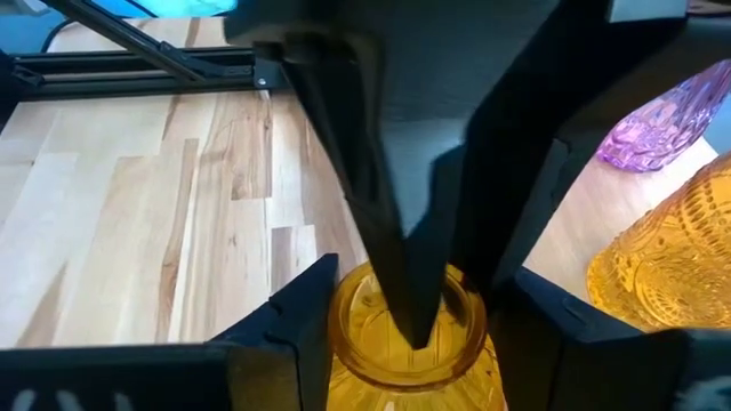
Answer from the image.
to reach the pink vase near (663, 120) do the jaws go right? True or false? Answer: True.
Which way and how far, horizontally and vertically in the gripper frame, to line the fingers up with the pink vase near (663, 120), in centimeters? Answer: Right by 16.6cm and up by 2.6cm.
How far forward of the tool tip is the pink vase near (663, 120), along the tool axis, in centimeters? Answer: Approximately 13.4cm.
